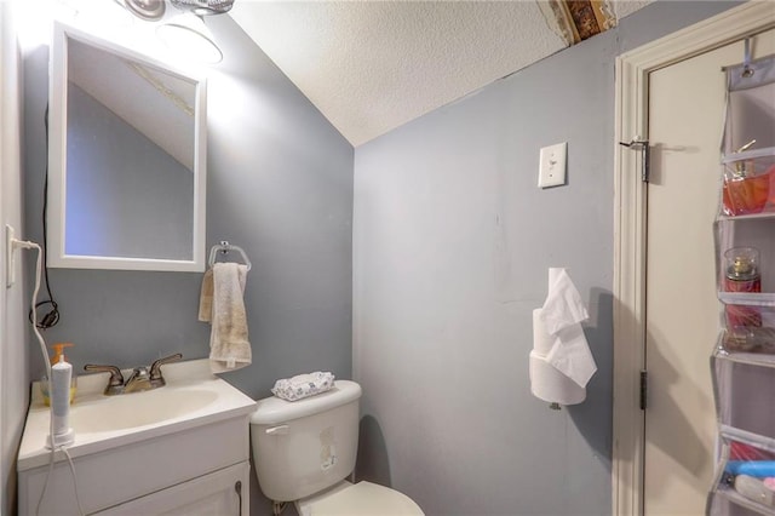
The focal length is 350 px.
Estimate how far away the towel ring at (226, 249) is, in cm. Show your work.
Opposite edges: (207, 260), (251, 263)
True size ~ 17.5 cm
Size in pixels = sqrt((251 - 207)**2 + (263 - 260)**2) = 44 px
Distance = focal length * true size / size in pixels = 350 * 17.5 / 44 = 139.2 cm
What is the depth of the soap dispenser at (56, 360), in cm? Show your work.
Opposite edges: (64, 342), (70, 404)
True size ~ 18.7 cm
Size in pixels = sqrt((70 - 64)**2 + (404 - 342)**2) = 62 px
Distance = focal length * true size / size in pixels = 350 * 18.7 / 62 = 105.6 cm
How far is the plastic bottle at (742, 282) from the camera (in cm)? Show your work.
Opposite edges: (742, 247), (742, 327)
True size ~ 16.5 cm
Size in pixels = 327 - 247 = 80 px
Distance = focal length * true size / size in pixels = 350 * 16.5 / 80 = 72.2 cm
